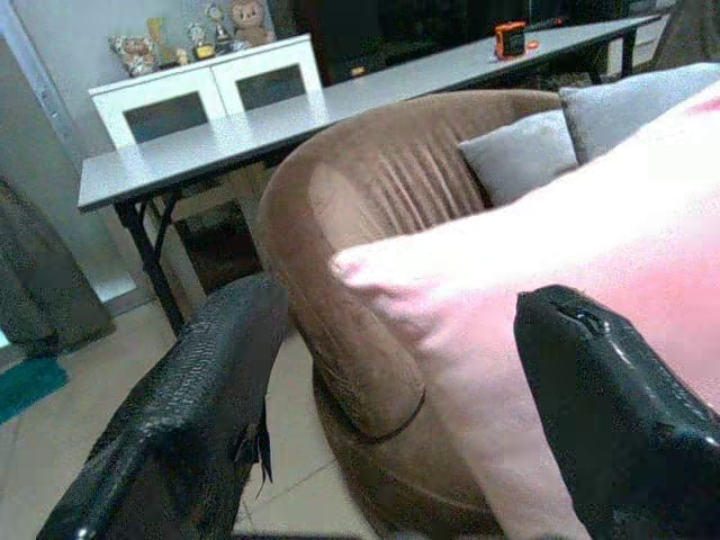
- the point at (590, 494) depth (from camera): 3.0 inches.
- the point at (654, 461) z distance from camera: 2.4 inches.
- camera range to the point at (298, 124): 41.2 inches.
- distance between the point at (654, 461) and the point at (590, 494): 0.7 inches.
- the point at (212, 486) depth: 2.6 inches.
